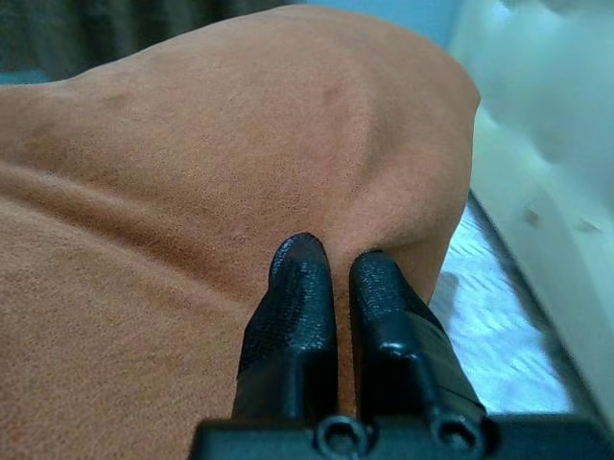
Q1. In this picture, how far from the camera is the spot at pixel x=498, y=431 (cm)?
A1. 5.3 centimeters.

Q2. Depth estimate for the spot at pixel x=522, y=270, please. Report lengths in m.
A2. 0.494 meters.

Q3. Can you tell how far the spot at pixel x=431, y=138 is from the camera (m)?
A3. 0.149 meters.

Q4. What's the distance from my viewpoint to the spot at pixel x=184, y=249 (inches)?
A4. 4.3 inches.

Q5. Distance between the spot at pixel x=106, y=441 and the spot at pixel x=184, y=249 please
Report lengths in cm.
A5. 4.9 centimeters.

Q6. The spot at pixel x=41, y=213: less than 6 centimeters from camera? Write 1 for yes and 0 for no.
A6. 0

